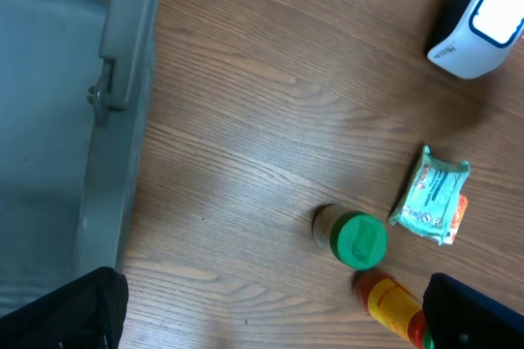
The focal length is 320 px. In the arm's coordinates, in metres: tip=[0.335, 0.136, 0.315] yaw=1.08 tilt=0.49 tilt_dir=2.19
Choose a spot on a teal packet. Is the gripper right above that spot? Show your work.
Teal packet: at (425, 208)
Where the gripper would land: (214, 195)
Offset right in the image: about 0.291 m
Offset up in the image: about -0.019 m
Image right, in the arm's axes = (cos(yaw), sin(yaw)) = (cos(1.08), sin(1.08)) = (0.471, 0.882)
Image up, in the arm's axes = (-sin(yaw), cos(yaw)) = (-0.882, 0.471)
Move = offset right * image right + offset up * image up = 0.291 * (0.471, 0.882) + (-0.019) * (-0.882, 0.471) = (0.154, 0.248) m
Target = tip + move = (0.335, 0.136) + (0.154, 0.248) = (0.489, 0.384) m
Distance to move = sqrt(0.154^2 + 0.248^2) = 0.292 m
Lined up (within 0.02 m)? 0.292 >= 0.02, so no
